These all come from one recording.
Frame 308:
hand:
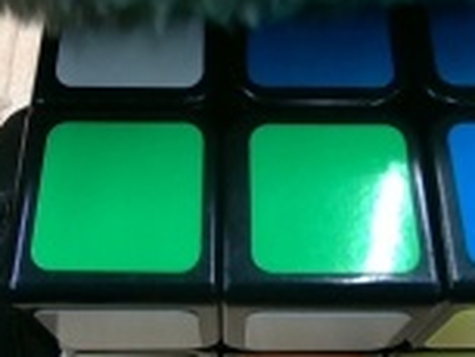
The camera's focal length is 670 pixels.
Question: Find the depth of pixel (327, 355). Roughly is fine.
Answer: roughly 8 centimeters

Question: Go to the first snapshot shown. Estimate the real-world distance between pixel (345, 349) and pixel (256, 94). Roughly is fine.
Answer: roughly 3 centimeters

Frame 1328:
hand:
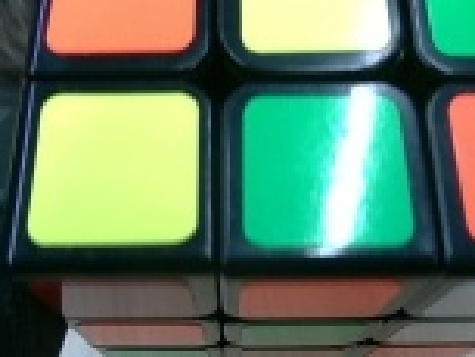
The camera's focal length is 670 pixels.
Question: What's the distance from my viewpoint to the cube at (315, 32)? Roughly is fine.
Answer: roughly 7 centimeters

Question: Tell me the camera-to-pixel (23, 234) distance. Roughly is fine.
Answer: roughly 6 centimeters

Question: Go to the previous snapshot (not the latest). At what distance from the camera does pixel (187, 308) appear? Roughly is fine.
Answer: roughly 7 centimeters

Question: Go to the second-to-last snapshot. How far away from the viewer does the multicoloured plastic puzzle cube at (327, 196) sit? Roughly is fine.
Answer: roughly 7 centimeters

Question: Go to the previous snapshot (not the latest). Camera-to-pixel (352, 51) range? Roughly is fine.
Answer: roughly 8 centimeters

